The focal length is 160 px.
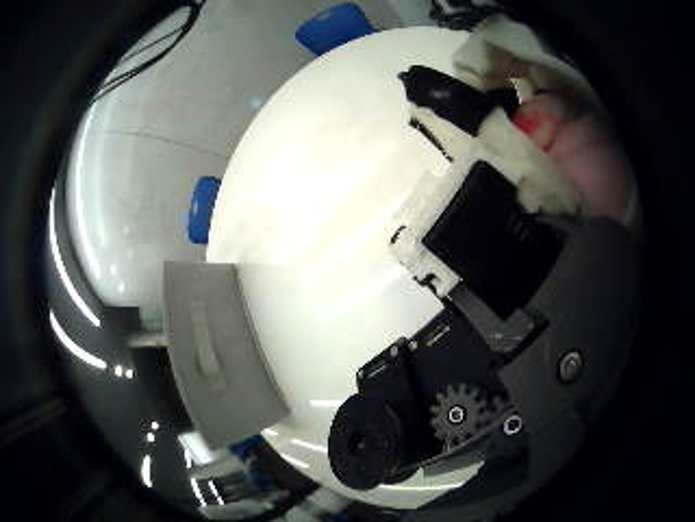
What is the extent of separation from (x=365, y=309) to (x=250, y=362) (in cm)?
23.3

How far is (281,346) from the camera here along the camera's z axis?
20.7 centimetres

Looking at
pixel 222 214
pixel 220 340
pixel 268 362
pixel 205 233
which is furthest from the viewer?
pixel 205 233

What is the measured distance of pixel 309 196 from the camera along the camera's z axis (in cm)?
18.4

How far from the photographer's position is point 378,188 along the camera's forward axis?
0.133 metres

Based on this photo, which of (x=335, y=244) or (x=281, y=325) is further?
(x=281, y=325)

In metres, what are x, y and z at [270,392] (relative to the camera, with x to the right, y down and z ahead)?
(-0.123, 0.223, 0.202)

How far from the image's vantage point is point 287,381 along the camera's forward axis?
0.199m

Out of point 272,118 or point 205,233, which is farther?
point 205,233

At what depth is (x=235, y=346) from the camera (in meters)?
0.216

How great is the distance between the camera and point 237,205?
0.340 m

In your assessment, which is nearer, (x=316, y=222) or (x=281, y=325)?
(x=316, y=222)

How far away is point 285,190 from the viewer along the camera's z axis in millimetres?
216

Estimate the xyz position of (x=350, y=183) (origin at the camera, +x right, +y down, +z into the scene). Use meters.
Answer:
(0.005, -0.071, 0.151)

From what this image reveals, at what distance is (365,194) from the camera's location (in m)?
0.140

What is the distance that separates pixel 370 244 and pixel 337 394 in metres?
0.166

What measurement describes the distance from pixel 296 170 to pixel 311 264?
13.5cm

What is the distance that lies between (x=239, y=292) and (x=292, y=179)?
0.237m

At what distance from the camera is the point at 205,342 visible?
181 mm

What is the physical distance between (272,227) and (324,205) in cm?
10.7

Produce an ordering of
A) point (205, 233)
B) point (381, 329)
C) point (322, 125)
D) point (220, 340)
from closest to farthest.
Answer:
point (381, 329), point (322, 125), point (220, 340), point (205, 233)

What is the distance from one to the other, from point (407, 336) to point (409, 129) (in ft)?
0.575

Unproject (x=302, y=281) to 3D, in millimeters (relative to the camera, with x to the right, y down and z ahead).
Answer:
(-48, 28, 183)
